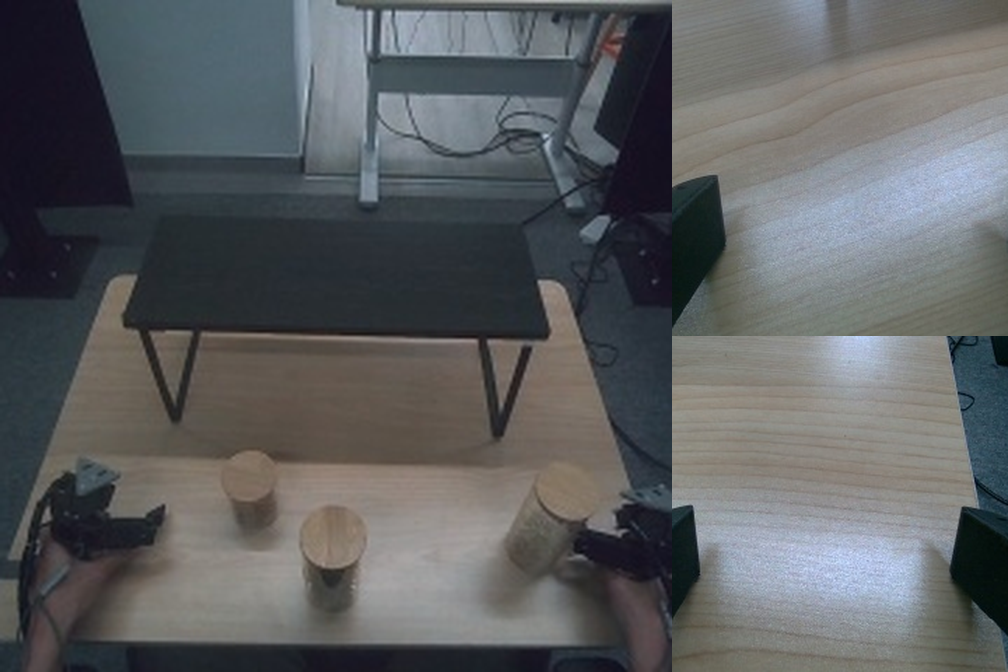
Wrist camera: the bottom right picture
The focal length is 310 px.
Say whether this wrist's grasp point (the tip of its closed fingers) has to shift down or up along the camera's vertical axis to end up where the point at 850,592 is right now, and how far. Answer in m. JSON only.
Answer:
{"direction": "down", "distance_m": 0.022}

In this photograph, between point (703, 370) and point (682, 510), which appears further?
point (703, 370)

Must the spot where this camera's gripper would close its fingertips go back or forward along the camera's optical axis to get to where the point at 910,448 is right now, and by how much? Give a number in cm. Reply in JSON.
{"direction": "forward", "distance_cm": 1.8}

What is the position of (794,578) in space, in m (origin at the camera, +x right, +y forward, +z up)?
(-0.015, 0.099, -0.025)

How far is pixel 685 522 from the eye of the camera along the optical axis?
0.248ft

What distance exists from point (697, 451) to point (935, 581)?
10.1 centimetres

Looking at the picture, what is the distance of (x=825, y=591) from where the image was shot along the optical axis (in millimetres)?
98

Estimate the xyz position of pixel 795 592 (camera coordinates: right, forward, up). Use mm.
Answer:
(-14, 97, -29)

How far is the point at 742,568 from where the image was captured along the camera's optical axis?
0.098 meters

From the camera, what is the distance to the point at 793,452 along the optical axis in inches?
4.83

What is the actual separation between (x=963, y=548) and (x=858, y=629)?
0.039 metres

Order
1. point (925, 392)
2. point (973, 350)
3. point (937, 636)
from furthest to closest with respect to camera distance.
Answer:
point (973, 350) → point (925, 392) → point (937, 636)

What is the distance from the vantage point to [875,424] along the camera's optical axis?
0.442ft

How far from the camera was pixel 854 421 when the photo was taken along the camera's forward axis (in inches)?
5.28

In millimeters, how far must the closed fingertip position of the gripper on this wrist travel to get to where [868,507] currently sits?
18

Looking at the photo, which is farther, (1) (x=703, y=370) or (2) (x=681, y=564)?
(1) (x=703, y=370)

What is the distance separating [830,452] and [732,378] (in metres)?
0.063

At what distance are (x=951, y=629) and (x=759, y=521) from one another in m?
0.071

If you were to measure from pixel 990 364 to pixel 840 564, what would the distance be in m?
1.304

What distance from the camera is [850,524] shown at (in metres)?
0.111

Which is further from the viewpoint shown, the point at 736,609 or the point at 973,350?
the point at 973,350

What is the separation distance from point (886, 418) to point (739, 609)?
9.9 centimetres

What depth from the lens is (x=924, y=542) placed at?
4.38 inches

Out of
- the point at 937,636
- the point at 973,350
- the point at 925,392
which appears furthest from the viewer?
the point at 973,350

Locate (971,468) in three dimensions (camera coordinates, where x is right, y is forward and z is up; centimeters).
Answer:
(5.1, 12.9, 1.4)

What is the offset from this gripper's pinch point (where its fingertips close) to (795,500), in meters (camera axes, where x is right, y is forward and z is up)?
(-0.009, 0.000, 0.008)

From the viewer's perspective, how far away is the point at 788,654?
8.8 centimetres
